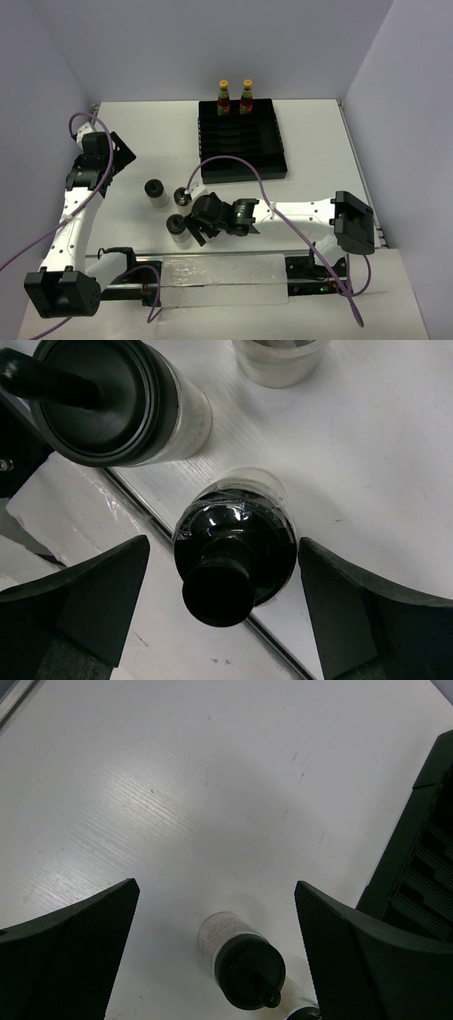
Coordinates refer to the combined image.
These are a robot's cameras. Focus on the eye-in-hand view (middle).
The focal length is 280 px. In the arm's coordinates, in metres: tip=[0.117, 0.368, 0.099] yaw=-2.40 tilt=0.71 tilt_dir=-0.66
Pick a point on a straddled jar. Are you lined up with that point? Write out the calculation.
Straddled jar: pixel (237, 535)
Going straight down, the gripper lands at: (222, 543)
Offset right in the picture ≈ 0.012 m
Offset up in the picture ≈ 0.013 m
Picture right, in the arm's axes = (cos(yaw), sin(yaw)) = (cos(-2.40), sin(-2.40)) = (-0.737, -0.675)
Picture up, in the arm's axes = (-sin(yaw), cos(yaw)) = (0.675, -0.737)
Move = offset right × picture right + offset up × picture up = 0.012 × (-0.737, -0.675) + 0.013 × (0.675, -0.737) = (0.000, -0.018) m
New position = tip + move = (0.117, 0.368) + (0.000, -0.018) = (0.117, 0.350) m
Length of the move = √(0.000² + (-0.018)²) = 0.018 m
Lined up (within 0.02 m)? 0.018 < 0.02, so yes
